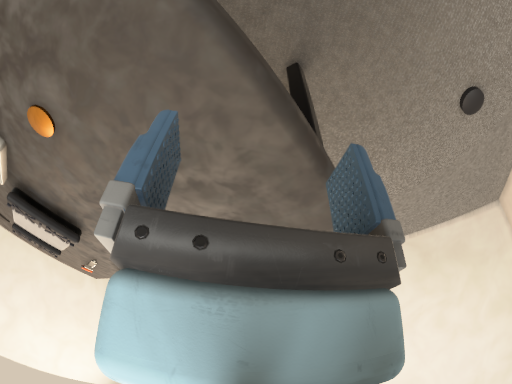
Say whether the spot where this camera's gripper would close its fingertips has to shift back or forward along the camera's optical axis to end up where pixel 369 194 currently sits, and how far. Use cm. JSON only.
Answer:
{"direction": "back", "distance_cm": 3.1}

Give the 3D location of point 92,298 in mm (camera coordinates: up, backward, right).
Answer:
(-1235, -1985, -1896)

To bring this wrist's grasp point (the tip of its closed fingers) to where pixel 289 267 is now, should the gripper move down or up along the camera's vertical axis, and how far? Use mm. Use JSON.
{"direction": "down", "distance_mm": 46}

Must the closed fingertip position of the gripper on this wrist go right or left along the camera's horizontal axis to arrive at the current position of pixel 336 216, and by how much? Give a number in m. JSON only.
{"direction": "right", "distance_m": 0.043}

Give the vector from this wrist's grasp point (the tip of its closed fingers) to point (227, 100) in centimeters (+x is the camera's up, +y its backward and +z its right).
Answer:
(5.6, -6.0, -2.8)

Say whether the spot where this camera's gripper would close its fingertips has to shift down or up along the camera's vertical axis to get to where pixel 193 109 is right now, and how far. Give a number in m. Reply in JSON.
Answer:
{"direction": "up", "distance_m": 0.052}

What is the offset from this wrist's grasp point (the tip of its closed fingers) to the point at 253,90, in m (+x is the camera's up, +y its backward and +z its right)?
(0.062, -0.051, -0.005)

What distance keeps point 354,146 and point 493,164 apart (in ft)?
7.011

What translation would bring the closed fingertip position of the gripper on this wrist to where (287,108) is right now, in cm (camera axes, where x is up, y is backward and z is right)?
(5.3, -7.2, 2.6)

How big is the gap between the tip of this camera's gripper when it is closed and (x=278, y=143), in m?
0.103

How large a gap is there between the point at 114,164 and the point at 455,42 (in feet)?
4.347

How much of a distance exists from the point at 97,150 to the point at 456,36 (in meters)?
1.332

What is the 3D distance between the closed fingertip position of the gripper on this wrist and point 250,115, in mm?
86

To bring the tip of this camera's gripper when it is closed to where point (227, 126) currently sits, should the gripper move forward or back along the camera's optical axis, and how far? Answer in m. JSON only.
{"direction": "forward", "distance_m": 0.083}

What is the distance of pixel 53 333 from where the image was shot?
4.610ft

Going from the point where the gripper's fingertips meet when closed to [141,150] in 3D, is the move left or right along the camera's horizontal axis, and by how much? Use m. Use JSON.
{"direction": "left", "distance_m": 0.051}

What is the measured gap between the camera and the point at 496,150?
40.24 inches

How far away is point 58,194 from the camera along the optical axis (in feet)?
1.092

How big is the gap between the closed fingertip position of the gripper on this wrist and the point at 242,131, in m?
0.096

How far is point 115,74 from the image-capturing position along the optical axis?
16.2cm
